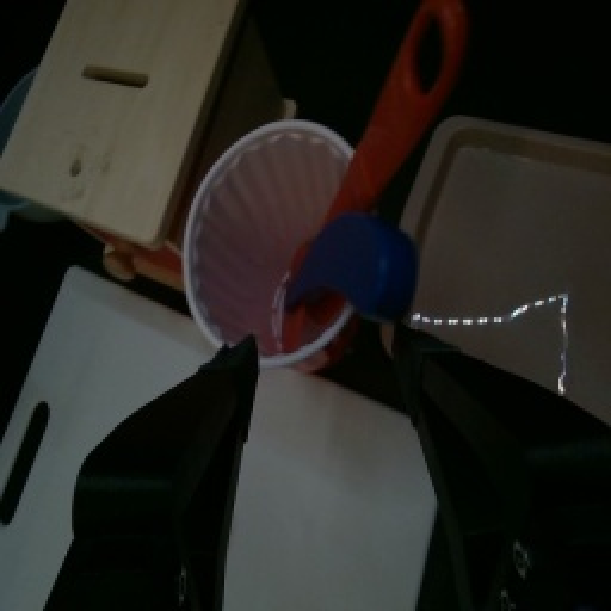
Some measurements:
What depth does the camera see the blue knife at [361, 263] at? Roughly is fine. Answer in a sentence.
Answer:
The blue knife at [361, 263] lies at roughly 0.13 m from the camera.
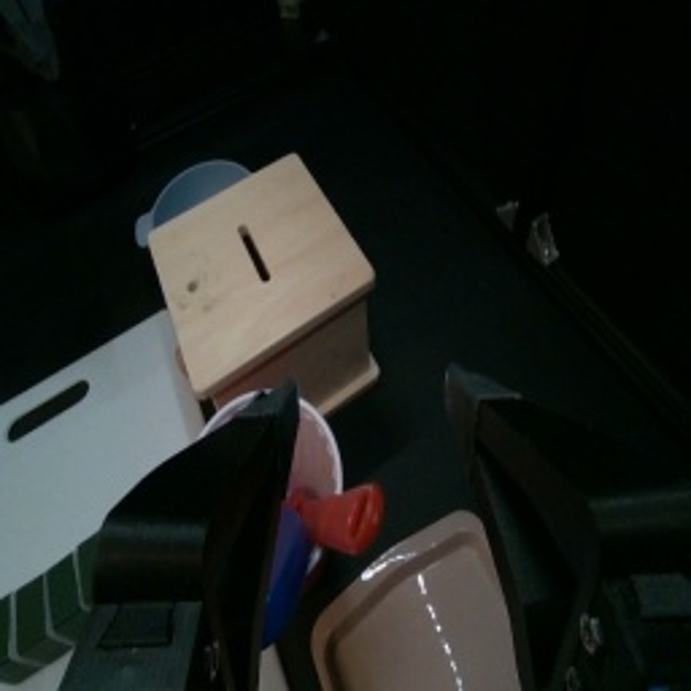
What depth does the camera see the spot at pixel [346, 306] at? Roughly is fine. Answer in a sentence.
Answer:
The spot at pixel [346, 306] lies at roughly 0.33 m from the camera.
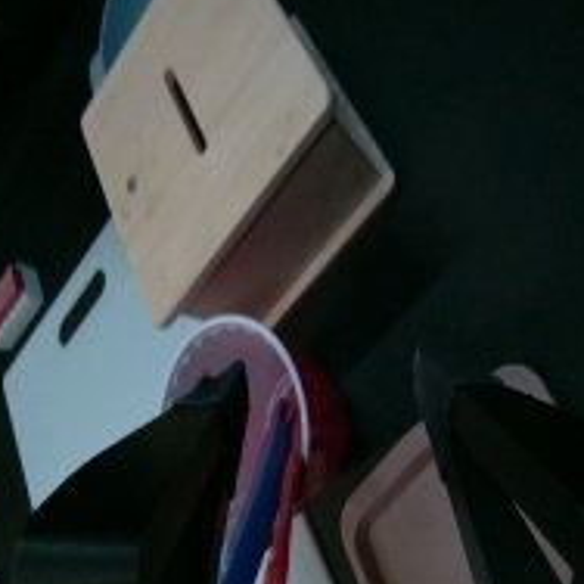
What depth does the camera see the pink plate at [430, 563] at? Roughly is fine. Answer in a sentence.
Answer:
The pink plate at [430, 563] lies at roughly 0.30 m from the camera.
